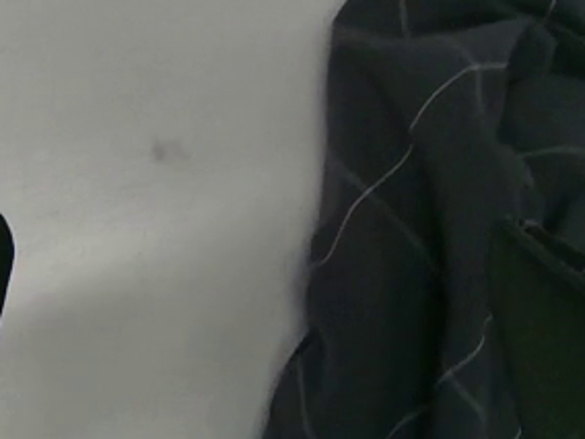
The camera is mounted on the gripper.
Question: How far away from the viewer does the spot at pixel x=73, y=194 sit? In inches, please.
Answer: 14.3 inches

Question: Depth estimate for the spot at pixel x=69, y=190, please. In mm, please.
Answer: 363 millimetres

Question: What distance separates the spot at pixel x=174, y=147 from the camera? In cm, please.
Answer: 37.7 centimetres

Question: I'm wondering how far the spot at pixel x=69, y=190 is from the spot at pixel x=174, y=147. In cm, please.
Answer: 5.2 centimetres

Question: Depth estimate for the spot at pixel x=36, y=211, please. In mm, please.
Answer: 358 millimetres

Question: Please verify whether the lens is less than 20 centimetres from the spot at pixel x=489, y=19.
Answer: no

